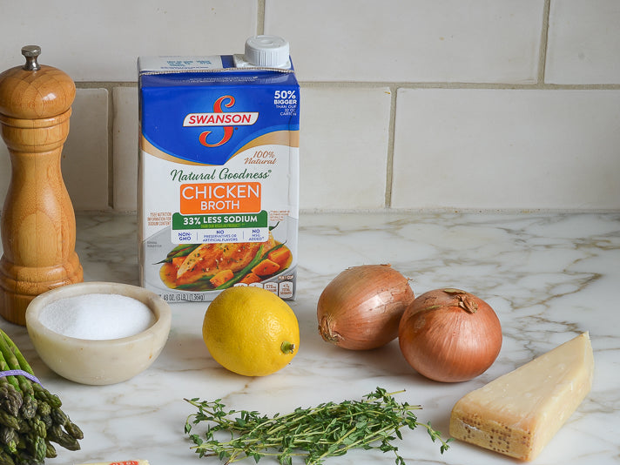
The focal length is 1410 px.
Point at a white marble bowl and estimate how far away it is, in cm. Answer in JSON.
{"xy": [98, 351], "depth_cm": 100.4}
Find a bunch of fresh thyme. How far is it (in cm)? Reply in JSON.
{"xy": [305, 432], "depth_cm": 96.1}
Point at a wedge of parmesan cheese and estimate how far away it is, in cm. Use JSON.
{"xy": [527, 401], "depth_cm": 96.6}
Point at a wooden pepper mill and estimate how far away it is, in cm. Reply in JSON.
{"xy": [35, 184], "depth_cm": 109.9}
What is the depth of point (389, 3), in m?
1.28
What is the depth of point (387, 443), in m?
0.96
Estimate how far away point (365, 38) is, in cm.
129.2
